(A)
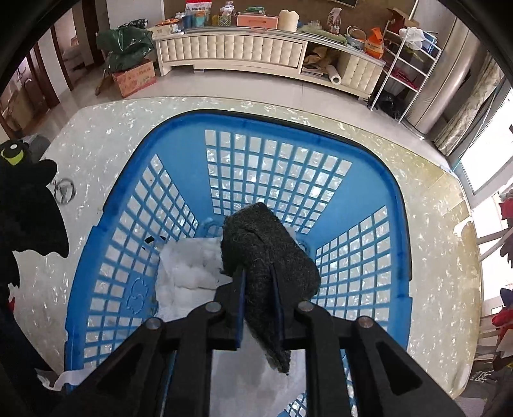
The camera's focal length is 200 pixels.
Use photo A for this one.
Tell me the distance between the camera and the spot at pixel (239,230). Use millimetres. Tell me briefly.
Maybe 107 millimeters.
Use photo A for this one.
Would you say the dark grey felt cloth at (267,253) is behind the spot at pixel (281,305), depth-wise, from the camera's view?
yes
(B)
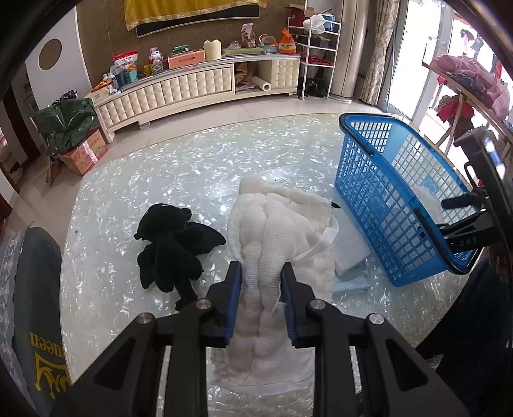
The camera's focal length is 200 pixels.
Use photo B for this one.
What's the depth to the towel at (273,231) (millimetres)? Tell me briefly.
I'd estimate 107 millimeters.
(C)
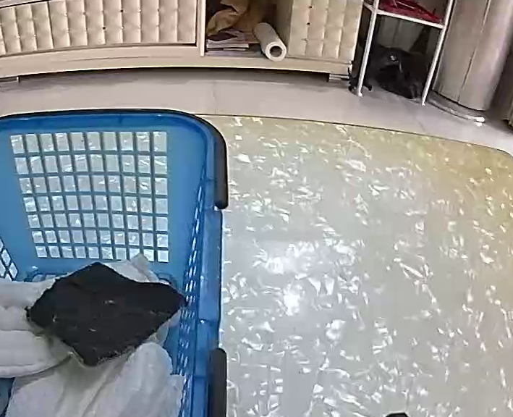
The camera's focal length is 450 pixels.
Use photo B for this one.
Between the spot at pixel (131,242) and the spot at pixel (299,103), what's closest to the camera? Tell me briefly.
The spot at pixel (131,242), by the look of it.
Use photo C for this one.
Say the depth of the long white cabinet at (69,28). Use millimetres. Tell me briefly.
Around 1431 millimeters.
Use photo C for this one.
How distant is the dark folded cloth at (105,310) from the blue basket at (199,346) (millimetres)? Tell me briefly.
roughly 124 millimeters
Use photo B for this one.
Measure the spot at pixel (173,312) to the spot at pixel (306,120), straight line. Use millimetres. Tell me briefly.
roughly 513 millimeters
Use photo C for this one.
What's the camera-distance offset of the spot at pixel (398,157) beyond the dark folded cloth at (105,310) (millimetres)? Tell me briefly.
270 millimeters, approximately.
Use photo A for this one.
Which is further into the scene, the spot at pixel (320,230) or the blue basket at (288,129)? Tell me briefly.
The spot at pixel (320,230), it's more distant.
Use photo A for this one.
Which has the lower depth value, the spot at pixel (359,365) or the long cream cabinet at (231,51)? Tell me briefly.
The spot at pixel (359,365) is nearer the lens.
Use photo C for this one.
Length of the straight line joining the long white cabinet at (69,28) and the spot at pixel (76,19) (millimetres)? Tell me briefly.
About 45 millimeters.
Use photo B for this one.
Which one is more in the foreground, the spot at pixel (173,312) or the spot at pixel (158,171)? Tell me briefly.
The spot at pixel (173,312) is closer to the camera.
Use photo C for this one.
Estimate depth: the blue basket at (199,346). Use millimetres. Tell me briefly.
The camera is 152 millimeters from the blue basket at (199,346).
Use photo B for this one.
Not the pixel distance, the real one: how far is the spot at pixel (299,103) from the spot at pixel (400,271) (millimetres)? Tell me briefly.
Roughly 1630 millimeters.
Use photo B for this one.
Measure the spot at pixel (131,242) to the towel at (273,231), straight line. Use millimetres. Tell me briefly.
roughly 263 millimeters
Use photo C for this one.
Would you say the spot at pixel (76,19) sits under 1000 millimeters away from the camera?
no
